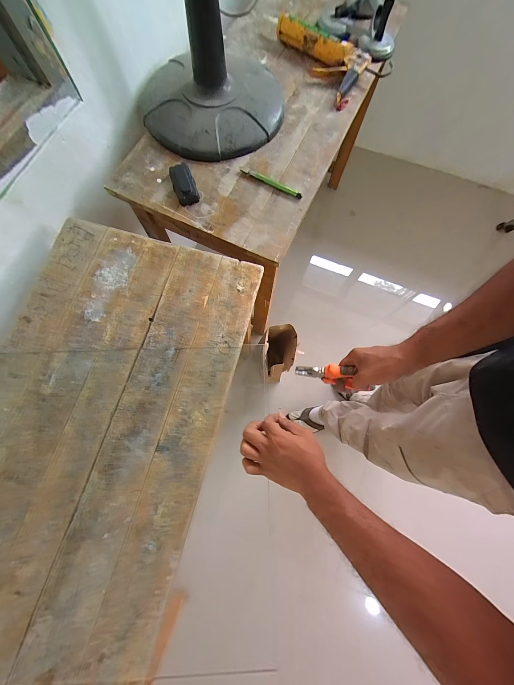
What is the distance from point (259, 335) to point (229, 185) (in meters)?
0.747

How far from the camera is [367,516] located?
1.040ft

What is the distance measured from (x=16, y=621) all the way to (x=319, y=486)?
1.705 feet

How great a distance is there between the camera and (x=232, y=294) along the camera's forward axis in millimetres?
546

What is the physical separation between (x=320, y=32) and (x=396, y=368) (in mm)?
1092

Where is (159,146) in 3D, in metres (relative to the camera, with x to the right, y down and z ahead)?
(-0.256, -0.514, 0.662)

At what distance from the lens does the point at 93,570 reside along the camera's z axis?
1.352ft

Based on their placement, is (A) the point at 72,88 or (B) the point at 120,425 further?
(A) the point at 72,88

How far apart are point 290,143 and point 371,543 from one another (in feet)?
2.905

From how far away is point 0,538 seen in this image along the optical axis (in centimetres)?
42.2

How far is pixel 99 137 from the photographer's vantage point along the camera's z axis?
2.141ft

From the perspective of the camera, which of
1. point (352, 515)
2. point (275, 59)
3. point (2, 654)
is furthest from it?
point (275, 59)

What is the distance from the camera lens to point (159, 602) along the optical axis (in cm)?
40.7

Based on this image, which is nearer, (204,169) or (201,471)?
(201,471)

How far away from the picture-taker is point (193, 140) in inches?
24.92

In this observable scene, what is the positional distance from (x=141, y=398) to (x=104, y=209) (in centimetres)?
61.7

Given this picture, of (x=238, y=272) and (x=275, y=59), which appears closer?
(x=238, y=272)

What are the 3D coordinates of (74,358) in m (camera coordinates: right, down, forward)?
(-0.362, 0.031, 0.500)

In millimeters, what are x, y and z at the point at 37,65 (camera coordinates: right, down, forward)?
(-430, -543, 495)

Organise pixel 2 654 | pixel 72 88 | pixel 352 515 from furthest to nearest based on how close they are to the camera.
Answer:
pixel 72 88 → pixel 2 654 → pixel 352 515

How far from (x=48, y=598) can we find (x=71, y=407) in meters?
0.296

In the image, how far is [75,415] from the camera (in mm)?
473

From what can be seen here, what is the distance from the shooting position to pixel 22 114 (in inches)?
19.29
